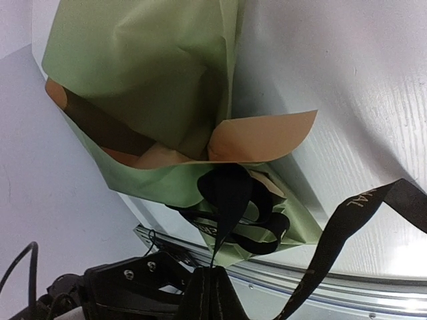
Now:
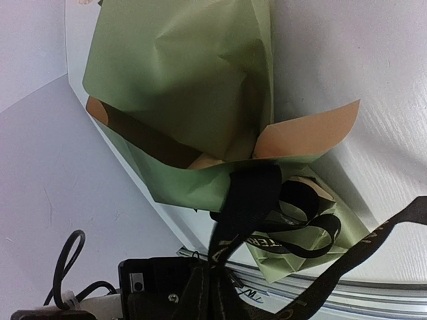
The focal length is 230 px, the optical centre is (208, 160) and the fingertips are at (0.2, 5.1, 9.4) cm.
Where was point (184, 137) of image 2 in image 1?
[139, 125]
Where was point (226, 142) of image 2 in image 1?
[181, 135]
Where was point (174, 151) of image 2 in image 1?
[128, 142]
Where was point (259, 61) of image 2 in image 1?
[220, 57]
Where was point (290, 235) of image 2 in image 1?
[240, 226]
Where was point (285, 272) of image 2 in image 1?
[236, 258]
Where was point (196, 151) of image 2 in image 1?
[150, 140]
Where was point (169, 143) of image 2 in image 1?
[124, 134]
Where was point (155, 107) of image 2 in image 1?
[113, 94]
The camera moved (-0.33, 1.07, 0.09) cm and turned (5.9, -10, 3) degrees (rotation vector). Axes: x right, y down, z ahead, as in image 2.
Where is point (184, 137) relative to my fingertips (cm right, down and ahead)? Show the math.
Same point in image 1: (139, 125)
Lens distortion: small
Without the rotation = (139, 125) rotated by (-5.9, 10, -3) degrees = (180, 152)
Parallax in y = 152 - 137 = 15 px
Pixels from centre = 152 - 160 = -8 px
Depth = (focal length * move down - pixels from centre * move ahead) / parallax = (230 * 1.07 - (-8) * 0.09) / 15 = (246.1 - (-0.72)) / 15 = 246.82 / 15 = 16.5 cm
Right of the camera = (x - centre x) * depth / focal length = (184 - 208) * 16.5 / 230 = -1.7 cm
Down from the camera = (y - centre y) * depth / focal length = (137 - 160) * 16.5 / 230 = -1.6 cm
Offset = (right, down, depth) - fingertips = (-1.7, -1.6, 16.5) - (0.2, 5.1, 9.4) = (-1.9, -6.7, 7.1) cm
Between the fingers? no
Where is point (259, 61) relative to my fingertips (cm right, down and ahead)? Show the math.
Same point in image 1: (220, 57)
Lens distortion: significant, but it mostly cancels in the depth
Without the rotation = (220, 57) rotated by (-5.9, 10, -3) degrees = (255, 81)
Parallax in y = 81 - 61 = 20 px
Pixels from centre = 81 - 160 = -79 px
Depth = (focal length * move down - pixels from centre * move ahead) / parallax = (230 * 1.07 - (-79) * 0.09) / 20 = (246.1 - (-7.11)) / 20 = 253.21 / 20 = 12.7 cm
Right of the camera ≈ 3.0 cm
Down from the camera ≈ -5.9 cm
Offset = (right, down, depth) - fingertips = (3.0, -5.9, 12.7) - (0.2, 5.1, 9.4) = (2.8, -11.0, 3.3) cm
Between the fingers? no
